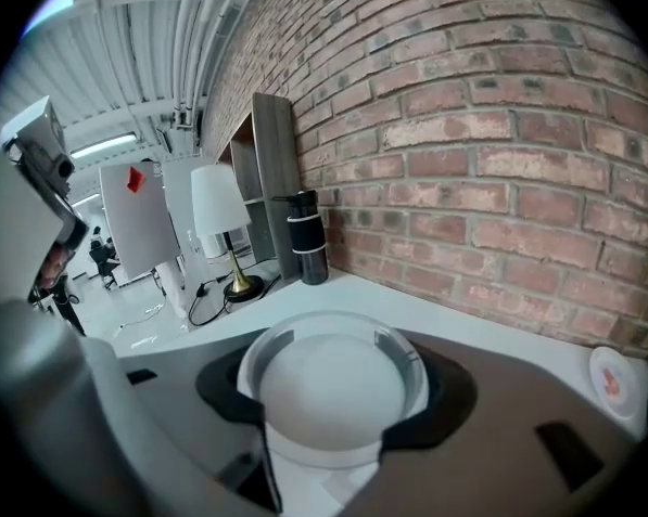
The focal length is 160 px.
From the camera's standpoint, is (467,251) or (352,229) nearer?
(467,251)

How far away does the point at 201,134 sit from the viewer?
2.232 meters

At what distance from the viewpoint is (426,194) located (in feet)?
0.843

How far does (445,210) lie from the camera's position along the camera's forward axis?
241 mm

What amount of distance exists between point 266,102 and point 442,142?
495mm

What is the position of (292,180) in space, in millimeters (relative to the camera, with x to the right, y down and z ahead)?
(-104, -252, 494)

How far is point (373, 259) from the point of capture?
406 mm

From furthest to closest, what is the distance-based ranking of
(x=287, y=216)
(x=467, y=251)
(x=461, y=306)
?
(x=287, y=216) → (x=461, y=306) → (x=467, y=251)

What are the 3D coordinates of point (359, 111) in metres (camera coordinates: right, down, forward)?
(0.076, -0.323, 0.277)

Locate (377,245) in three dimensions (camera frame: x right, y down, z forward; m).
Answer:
(0.129, -0.031, 0.384)

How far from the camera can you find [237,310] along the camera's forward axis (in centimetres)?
42.4

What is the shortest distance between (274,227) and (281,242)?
5.6 cm

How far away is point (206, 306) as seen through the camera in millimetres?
445

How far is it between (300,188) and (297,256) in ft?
0.805

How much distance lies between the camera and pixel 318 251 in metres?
0.422

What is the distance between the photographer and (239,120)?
0.746 m

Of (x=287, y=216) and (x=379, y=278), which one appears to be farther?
(x=287, y=216)

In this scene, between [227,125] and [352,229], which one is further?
[227,125]

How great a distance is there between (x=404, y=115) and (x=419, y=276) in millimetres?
329

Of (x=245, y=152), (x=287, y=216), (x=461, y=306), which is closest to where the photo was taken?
(x=461, y=306)

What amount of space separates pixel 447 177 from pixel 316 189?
358 mm

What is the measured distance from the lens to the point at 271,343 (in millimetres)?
89

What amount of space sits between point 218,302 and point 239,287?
0.083 metres
